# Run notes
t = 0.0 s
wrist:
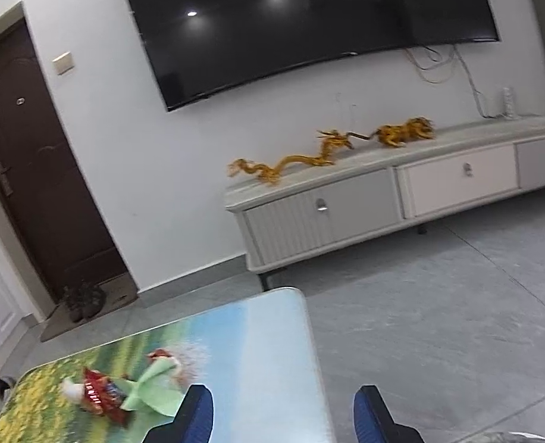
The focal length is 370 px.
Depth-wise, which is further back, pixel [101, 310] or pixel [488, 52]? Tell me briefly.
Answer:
Pixel [101, 310] is the more distant one.
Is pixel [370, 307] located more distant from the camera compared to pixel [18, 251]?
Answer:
No.
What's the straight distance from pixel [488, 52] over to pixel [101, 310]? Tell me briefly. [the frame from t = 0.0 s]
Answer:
Roughly 2.51m in a straight line.
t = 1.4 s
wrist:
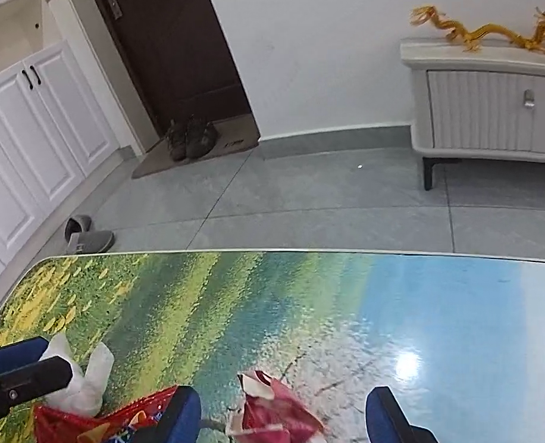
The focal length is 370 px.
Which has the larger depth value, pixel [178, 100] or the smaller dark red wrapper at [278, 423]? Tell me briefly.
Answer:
I'd go with pixel [178, 100].
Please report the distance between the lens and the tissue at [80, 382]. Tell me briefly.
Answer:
I'd say 0.18m.
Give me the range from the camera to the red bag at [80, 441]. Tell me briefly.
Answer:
Somewhere near 0.12m.
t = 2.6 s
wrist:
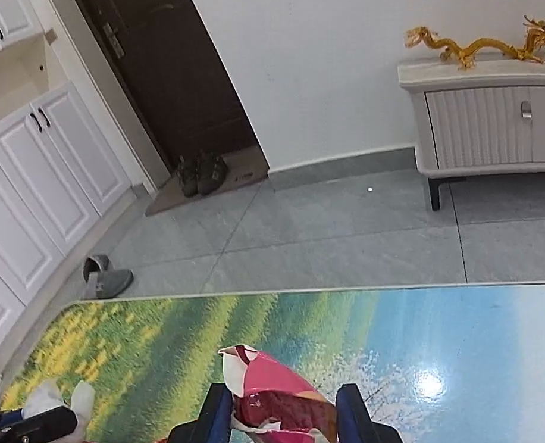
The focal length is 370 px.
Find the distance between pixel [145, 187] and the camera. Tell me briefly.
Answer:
I'd say 2.28m.
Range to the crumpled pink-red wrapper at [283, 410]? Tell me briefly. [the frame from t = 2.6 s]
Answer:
Estimated at 0.10m.
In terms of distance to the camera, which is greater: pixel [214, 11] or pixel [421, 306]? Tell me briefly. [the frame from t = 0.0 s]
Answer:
Pixel [214, 11] sits farther back.
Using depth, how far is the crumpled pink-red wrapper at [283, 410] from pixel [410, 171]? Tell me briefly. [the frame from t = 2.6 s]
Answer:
Around 1.33m, point to point.
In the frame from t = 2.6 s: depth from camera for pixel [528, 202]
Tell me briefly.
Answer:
It's 0.93m away.
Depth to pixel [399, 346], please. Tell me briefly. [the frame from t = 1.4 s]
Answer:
That's 0.17m.
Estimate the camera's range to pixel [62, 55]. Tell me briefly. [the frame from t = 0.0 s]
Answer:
Somewhere near 1.35m.
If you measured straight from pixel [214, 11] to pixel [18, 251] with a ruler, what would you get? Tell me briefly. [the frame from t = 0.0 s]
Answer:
I'd say 1.99m.
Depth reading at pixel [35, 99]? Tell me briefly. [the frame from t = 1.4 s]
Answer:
Somewhere near 1.61m.
